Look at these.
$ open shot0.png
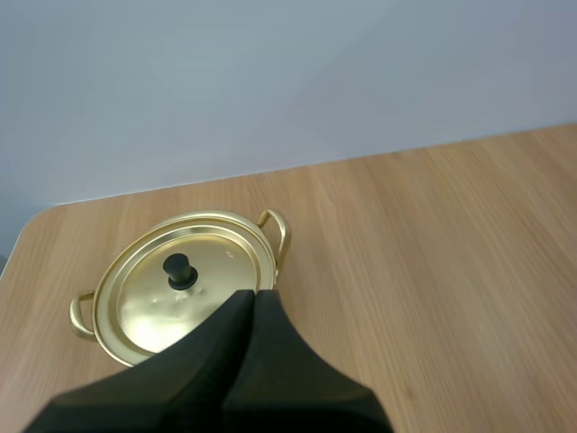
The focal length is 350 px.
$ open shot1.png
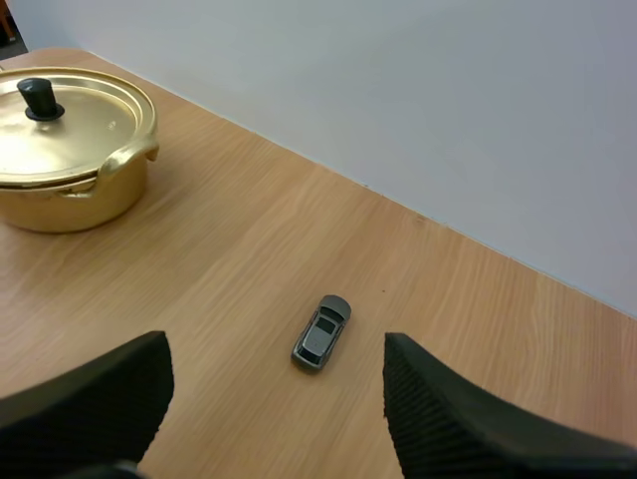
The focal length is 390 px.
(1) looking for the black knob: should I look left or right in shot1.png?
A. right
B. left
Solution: B. left
